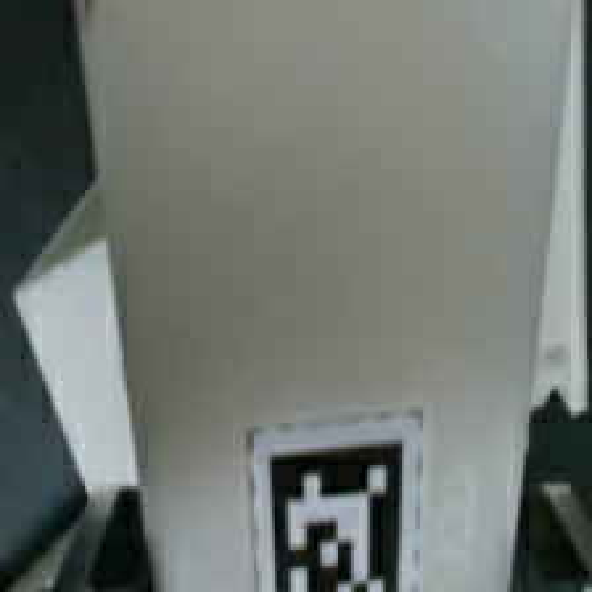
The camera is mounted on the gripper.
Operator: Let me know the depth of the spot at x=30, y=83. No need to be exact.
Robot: about 22 centimeters
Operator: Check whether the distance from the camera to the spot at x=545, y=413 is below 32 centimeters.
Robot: yep
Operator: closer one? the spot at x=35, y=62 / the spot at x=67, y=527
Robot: the spot at x=35, y=62
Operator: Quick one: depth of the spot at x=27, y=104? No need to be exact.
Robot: about 22 centimeters
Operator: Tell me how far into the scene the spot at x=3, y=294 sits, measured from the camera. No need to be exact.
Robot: about 24 centimeters
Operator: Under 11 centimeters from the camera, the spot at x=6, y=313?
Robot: nope
